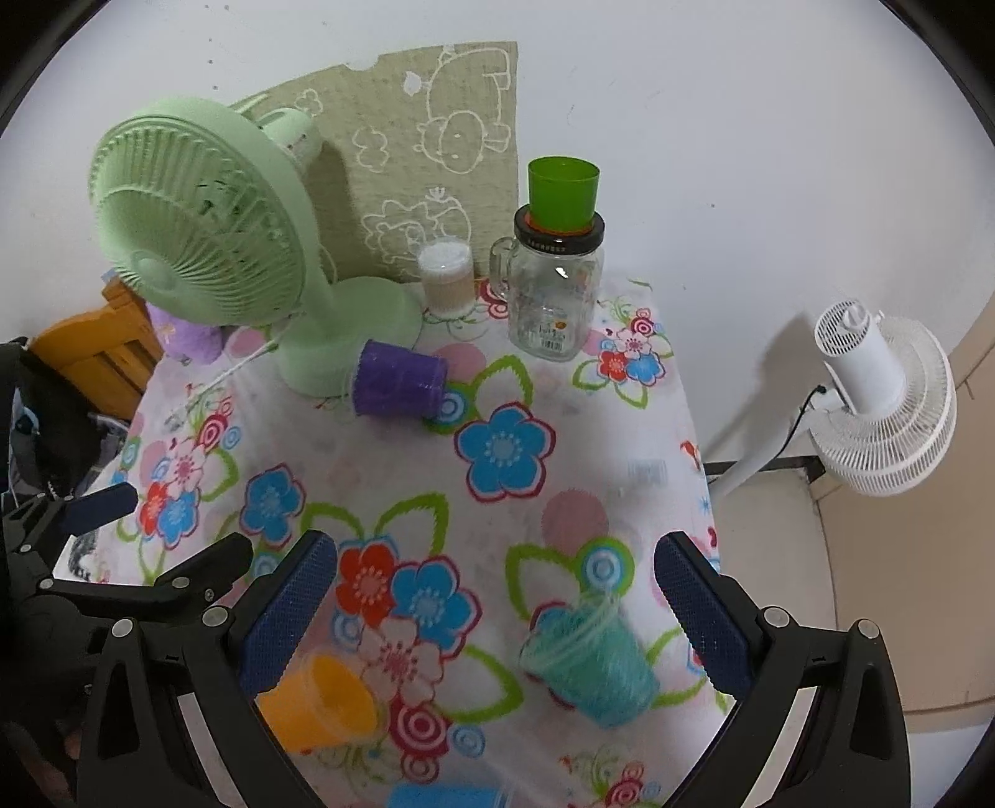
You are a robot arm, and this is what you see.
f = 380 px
Suppose something hits the teal cup near (591, 658) on the side next to the orange cup near (323, 700). Does the teal cup near (591, 658) move right or left in the image?
Answer: right
If the photo were a map with north at the top, would the teal cup near (591, 658) be south of the green cup near (563, 189)?
Answer: yes
On a mirror-reversed display of this view, which side of the purple cup near (398, 386) would the green fan show up on, right or left?
Answer: right
If you swept your eyes up from the bottom edge of the picture, which of the orange cup near (323, 700) or the green fan would you come to first?
Answer: the orange cup
Ranked by vertical place in the image, with rank 1 nearest the top edge, which of the purple cup near (398, 386) or the green fan has the lower-numbered rank?
Answer: the green fan
Putting the green cup near (563, 189) and the orange cup near (323, 700) in a lunchbox without changing their sideways order in the image, on which side does the orange cup near (323, 700) end up: left or right?
Answer: left
